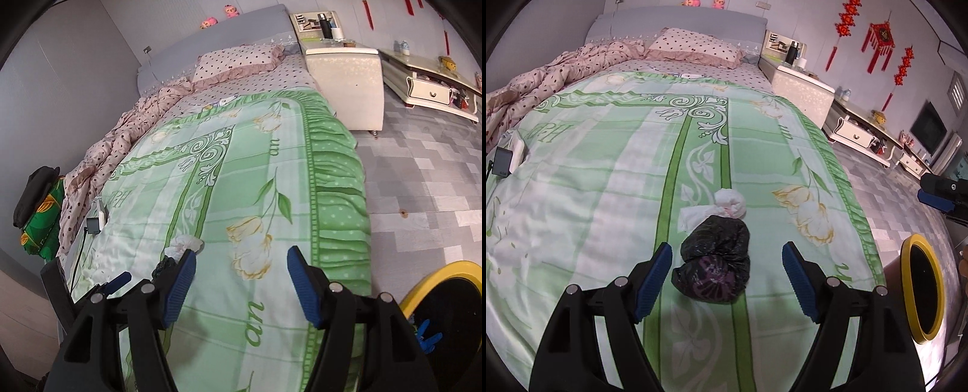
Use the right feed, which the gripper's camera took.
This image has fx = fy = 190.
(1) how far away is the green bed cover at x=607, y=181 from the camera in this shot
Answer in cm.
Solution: 23.7 centimetres
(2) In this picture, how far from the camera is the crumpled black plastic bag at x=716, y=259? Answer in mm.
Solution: 153 millimetres
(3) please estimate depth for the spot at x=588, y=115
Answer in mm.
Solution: 339 millimetres
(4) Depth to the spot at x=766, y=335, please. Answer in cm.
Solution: 14.1 centimetres
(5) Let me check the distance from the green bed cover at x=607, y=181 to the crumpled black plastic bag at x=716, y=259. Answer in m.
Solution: 0.208 metres
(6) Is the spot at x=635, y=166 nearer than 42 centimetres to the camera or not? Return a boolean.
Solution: true
